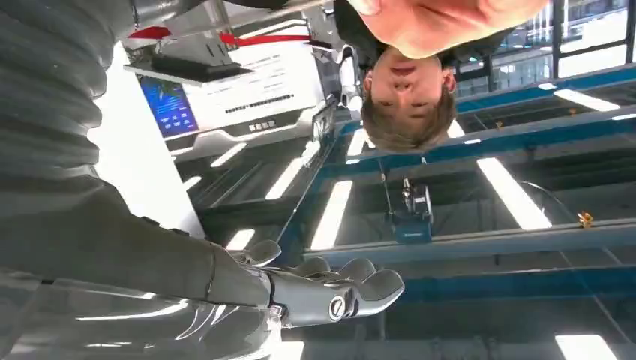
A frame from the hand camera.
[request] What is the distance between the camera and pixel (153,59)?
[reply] The depth is 121.5 centimeters.
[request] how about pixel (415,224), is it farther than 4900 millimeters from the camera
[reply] No
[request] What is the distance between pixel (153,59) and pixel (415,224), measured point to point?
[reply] They're about 187.5 centimeters apart.
